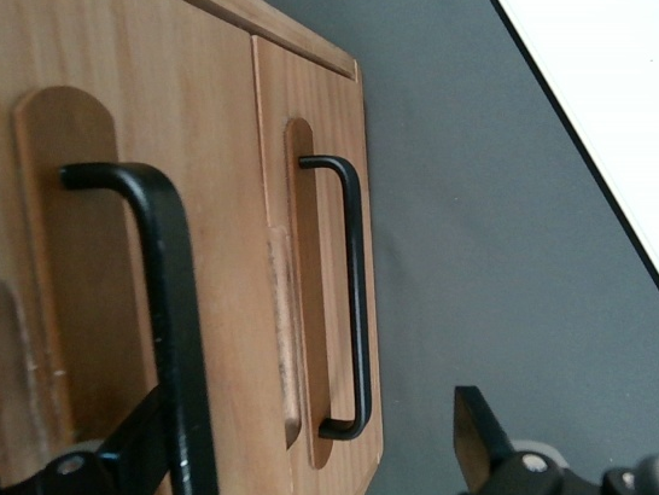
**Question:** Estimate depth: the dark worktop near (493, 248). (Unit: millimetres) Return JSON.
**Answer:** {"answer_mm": 362}

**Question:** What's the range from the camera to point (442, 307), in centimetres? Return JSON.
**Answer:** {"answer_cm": 38.7}

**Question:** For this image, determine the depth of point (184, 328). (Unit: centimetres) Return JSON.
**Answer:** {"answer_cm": 11.7}

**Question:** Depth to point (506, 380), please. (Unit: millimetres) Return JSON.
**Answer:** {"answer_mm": 377}

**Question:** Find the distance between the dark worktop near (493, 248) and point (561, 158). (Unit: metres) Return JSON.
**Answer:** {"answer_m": 0.083}

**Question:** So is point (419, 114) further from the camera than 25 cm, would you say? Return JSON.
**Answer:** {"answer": true}

